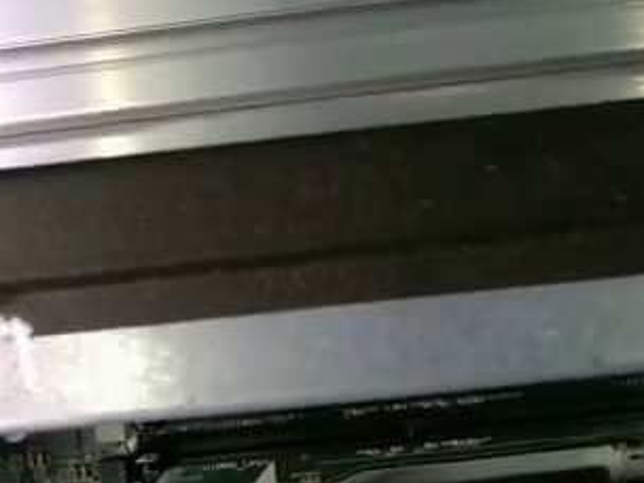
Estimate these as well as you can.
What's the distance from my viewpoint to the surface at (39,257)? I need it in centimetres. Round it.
6 centimetres
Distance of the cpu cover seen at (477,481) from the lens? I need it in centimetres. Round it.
21 centimetres
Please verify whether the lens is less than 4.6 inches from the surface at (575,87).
No
